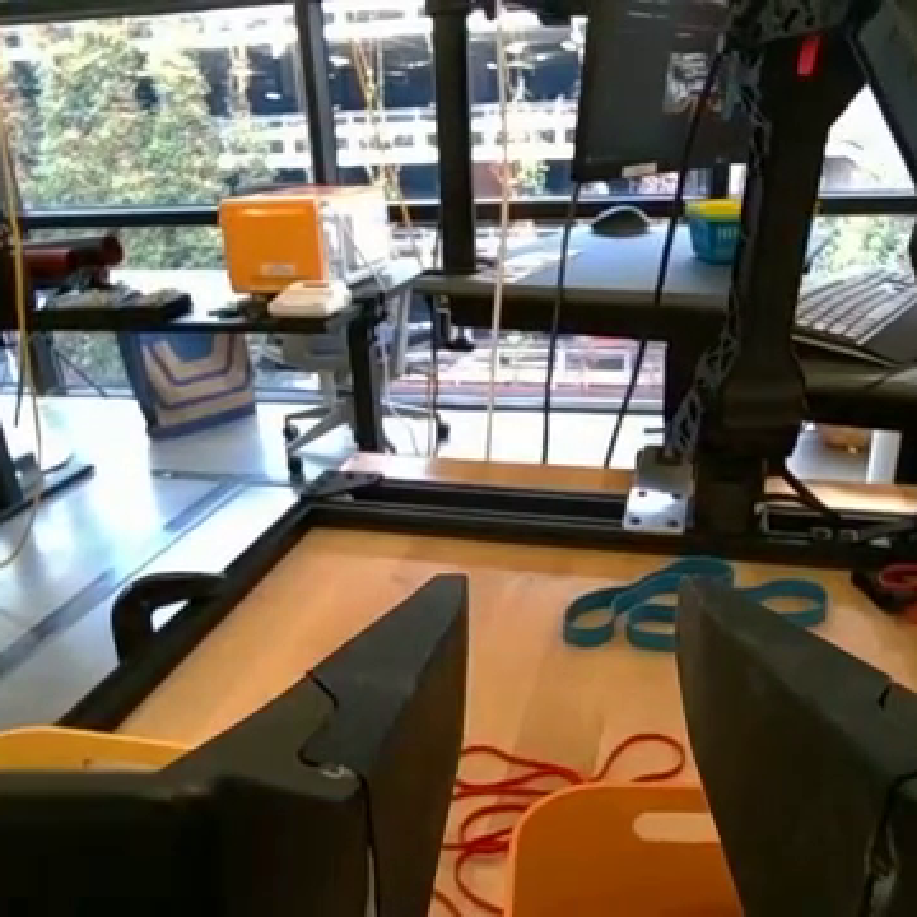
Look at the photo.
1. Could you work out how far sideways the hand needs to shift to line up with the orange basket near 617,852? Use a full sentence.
The left-right offset of the orange basket near 617,852 with respect to the end effector is 3.5 cm to the right.
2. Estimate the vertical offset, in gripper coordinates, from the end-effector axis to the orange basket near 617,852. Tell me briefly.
Go 20.5 cm down.
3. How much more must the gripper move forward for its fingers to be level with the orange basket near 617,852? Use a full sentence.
Along where the gripper points, the separation between its tips and the orange basket near 617,852 is 16.4 cm.
